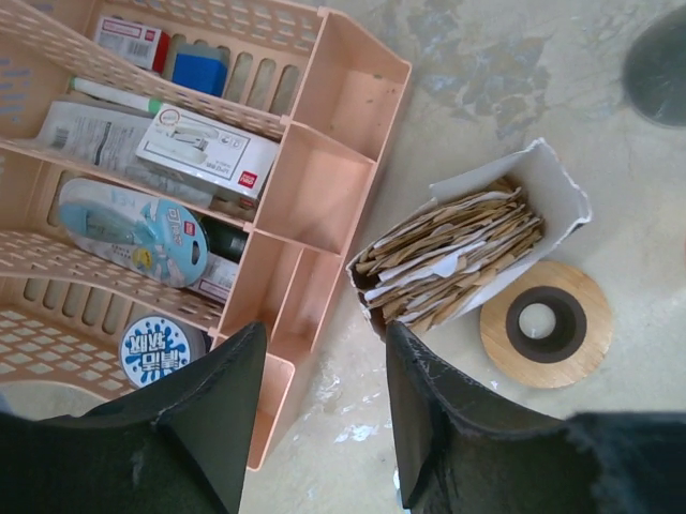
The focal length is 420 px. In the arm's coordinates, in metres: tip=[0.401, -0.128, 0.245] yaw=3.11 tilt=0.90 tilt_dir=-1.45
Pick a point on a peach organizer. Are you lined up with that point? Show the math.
Peach organizer: at (313, 85)
Where the gripper would land if lowered vertically: (363, 312)
Error right in the image ≈ -0.043 m
Error up in the image ≈ 0.163 m
Image right, in the arm's axes = (cos(yaw), sin(yaw)) = (cos(3.11), sin(3.11)) = (-1.000, 0.032)
Image up, in the arm's axes = (-sin(yaw), cos(yaw)) = (-0.032, -1.000)
Move = error right × image right + error up × image up = -0.043 × (-1.000, 0.032) + 0.163 × (-0.032, -1.000) = (0.038, -0.164) m
Target = tip + move = (0.401, -0.128) + (0.038, -0.164) = (0.439, -0.292) m
Length of the move = √(0.038² + (-0.164)²) = 0.168 m
Lined up (within 0.02 m)? 0.168 ≥ 0.02, so no
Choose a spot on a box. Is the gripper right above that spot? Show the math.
Box: at (220, 160)
Where the gripper would land if lowered vertically: (363, 312)
Error right in the image ≈ -0.127 m
Error up in the image ≈ 0.116 m
Image right, in the arm's axes = (cos(yaw), sin(yaw)) = (cos(3.11), sin(3.11)) = (-1.000, 0.032)
Image up, in the arm's axes = (-sin(yaw), cos(yaw)) = (-0.032, -1.000)
Move = error right × image right + error up × image up = -0.127 × (-1.000, 0.032) + 0.116 × (-0.032, -1.000) = (0.123, -0.120) m
Target = tip + move = (0.401, -0.128) + (0.123, -0.120) = (0.524, -0.248) m
Length of the move = √(0.123² + (-0.120)²) = 0.172 m
Lined up (within 0.02 m)? 0.172 ≥ 0.02, so no
